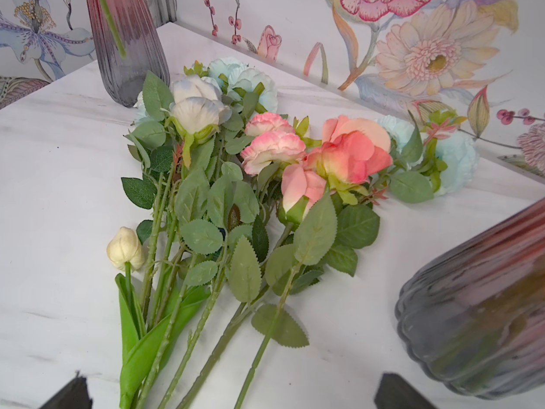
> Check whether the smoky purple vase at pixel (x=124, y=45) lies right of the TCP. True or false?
False
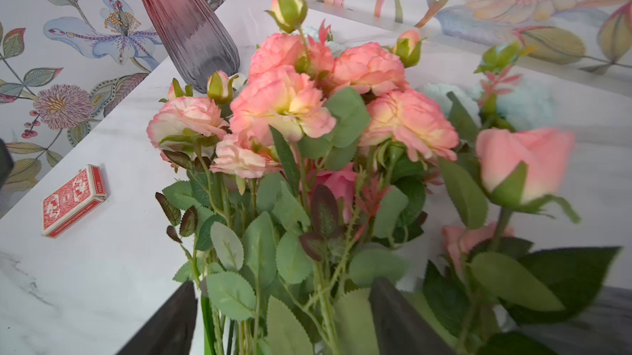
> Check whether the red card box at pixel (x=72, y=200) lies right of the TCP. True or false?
False
